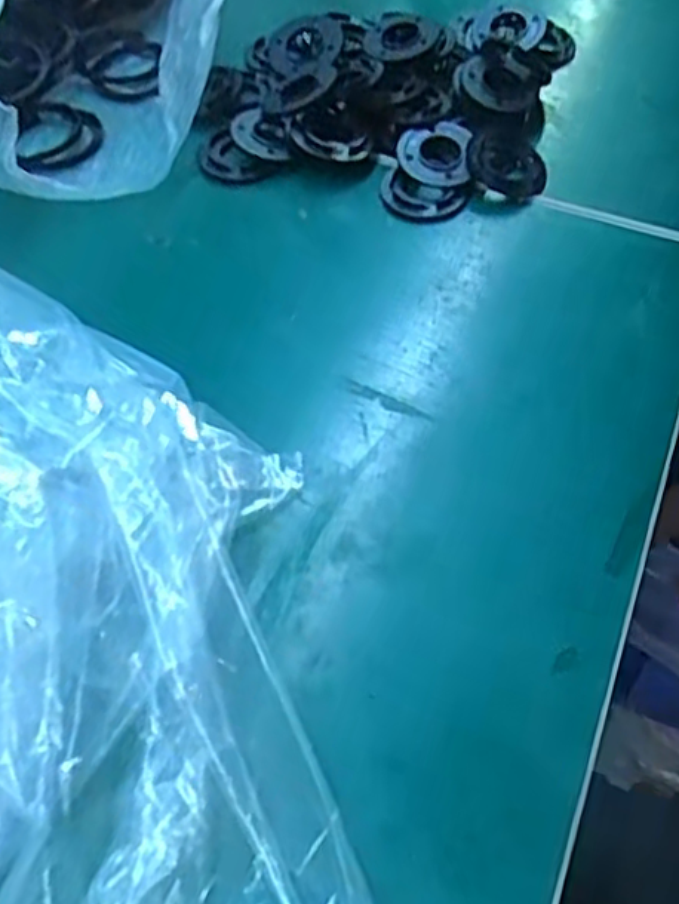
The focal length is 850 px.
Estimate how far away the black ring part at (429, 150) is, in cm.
44.0
